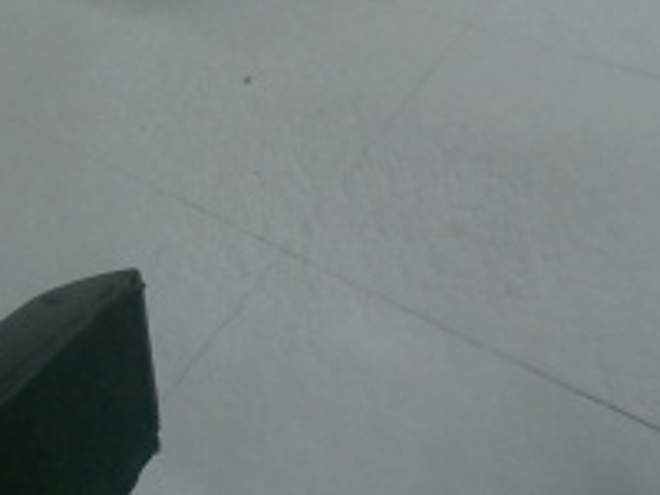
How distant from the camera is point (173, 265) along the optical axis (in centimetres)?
19.3

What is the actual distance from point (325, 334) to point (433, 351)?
26mm

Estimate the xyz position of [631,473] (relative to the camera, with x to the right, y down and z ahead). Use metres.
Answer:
(0.059, 0.045, 0.133)

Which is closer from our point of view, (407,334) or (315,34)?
(407,334)

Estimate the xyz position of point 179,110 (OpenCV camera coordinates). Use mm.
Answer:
(-44, -41, 226)

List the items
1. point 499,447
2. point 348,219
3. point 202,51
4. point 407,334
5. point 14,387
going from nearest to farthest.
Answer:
point 14,387
point 499,447
point 407,334
point 348,219
point 202,51

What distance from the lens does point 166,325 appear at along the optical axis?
0.601ft

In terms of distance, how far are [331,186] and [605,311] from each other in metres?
0.08

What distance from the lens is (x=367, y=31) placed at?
22.7 centimetres

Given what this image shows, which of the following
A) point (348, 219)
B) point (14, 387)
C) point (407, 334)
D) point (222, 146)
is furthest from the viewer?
point (222, 146)

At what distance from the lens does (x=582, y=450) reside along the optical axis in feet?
0.45

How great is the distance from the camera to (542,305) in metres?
0.16

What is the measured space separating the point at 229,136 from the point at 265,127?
0.036 feet

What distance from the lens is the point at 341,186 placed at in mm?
193

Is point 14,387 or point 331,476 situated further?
point 331,476

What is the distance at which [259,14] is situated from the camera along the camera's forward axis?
0.800 ft

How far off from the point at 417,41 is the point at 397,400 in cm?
11.6

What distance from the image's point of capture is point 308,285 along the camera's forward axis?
0.584 ft

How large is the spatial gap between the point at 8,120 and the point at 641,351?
202 millimetres

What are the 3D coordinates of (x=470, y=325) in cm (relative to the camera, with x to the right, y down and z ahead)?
(3.2, 1.8, 16.1)

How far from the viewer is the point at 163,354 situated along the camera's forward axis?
7.03 inches

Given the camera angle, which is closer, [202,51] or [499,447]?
[499,447]
